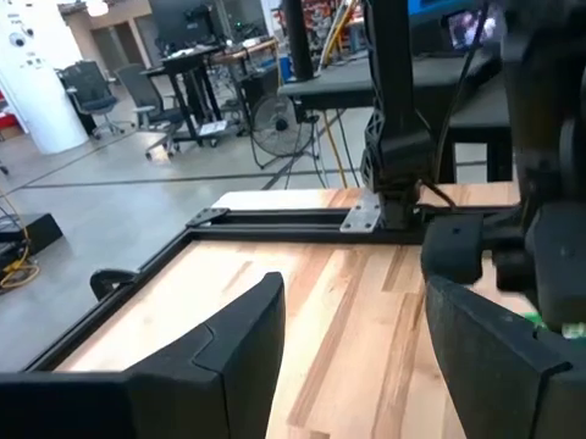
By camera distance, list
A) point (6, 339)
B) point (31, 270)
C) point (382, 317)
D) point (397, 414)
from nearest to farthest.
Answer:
point (397, 414) < point (382, 317) < point (6, 339) < point (31, 270)

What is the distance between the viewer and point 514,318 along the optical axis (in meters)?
0.075

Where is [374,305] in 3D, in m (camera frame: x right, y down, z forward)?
(0.099, 0.105, 0.475)

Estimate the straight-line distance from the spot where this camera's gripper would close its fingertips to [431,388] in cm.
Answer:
31.0

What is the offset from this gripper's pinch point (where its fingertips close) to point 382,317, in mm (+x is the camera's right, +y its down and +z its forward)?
(87, 95, 347)

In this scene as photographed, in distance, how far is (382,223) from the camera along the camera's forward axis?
57.4 cm

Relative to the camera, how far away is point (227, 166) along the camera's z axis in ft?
11.514

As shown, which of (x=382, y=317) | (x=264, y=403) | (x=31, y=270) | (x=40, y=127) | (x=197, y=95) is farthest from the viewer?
(x=40, y=127)

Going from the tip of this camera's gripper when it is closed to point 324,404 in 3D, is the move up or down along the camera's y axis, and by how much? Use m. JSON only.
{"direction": "down", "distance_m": 0.158}

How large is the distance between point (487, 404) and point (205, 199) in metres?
3.155

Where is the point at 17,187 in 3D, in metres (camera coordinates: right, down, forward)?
(-2.866, -0.337, 4.307)

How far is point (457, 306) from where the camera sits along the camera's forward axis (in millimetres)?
83

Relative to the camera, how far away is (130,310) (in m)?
0.573

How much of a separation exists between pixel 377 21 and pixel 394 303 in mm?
313

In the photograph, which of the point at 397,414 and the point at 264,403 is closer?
the point at 264,403

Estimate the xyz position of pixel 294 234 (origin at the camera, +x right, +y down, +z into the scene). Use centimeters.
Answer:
(0.4, 2.5, 63.6)

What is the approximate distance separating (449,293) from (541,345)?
27 mm

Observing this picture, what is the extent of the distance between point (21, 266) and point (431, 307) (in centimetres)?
323.9

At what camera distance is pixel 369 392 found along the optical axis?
14.78 inches

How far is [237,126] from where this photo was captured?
3967mm

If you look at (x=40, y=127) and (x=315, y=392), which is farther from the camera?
(x=40, y=127)

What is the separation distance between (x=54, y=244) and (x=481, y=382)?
3.362 m

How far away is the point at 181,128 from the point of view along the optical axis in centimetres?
416.2

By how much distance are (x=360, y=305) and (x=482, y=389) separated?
41.5 cm

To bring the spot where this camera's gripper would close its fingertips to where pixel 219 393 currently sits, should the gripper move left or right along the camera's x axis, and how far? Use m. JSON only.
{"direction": "left", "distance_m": 0.029}

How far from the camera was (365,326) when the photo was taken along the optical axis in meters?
0.450
